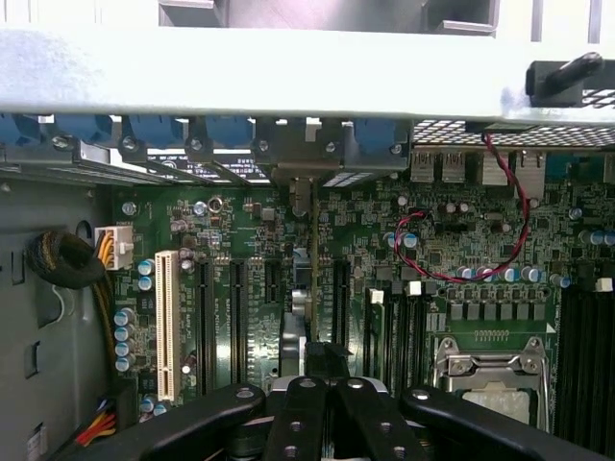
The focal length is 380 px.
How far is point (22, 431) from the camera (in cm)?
16.2
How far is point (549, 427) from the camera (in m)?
0.237
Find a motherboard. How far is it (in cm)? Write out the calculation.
Location: (229, 258)
Opposite edges: (115, 292), (564, 292)
Size in the image = 564 - 115 = 449 px
Actual size ≈ 27.5 cm
Distance from the camera = focal length · actual size / size in the image = 380 · 27.5 / 449 = 23.3 cm
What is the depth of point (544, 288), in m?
0.233
